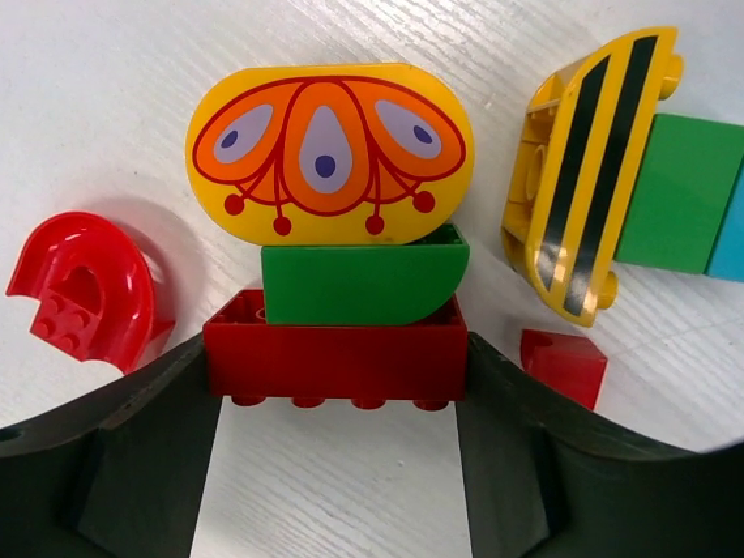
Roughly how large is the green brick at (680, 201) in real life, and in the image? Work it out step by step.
True size ≈ 3.1 cm
Edge pixels: (662, 266), (704, 120)
Size in pixels = √((704 − 662)² + (266 − 120)²) = 152 px
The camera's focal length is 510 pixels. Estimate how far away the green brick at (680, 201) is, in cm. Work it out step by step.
Depth = focal length × true size / size in pixels = 510 × 3.1 / 152 = 10.4 cm
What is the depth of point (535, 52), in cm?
13.0
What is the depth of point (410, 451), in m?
0.161
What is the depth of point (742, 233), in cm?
10.7
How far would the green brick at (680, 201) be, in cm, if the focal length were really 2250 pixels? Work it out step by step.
Depth = focal length × true size / size in pixels = 2250 × 3.1 / 152 = 45.9 cm
